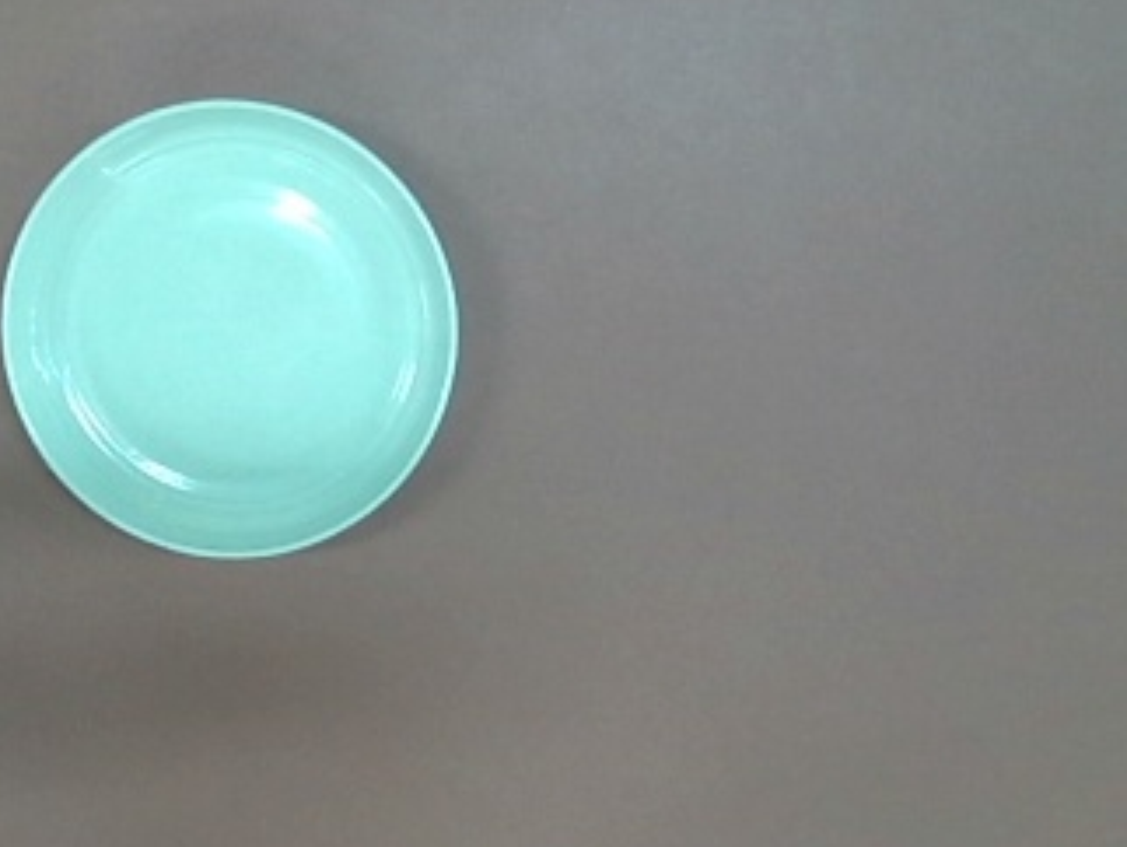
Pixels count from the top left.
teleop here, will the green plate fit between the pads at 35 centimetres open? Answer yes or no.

yes

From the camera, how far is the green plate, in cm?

60.7 centimetres

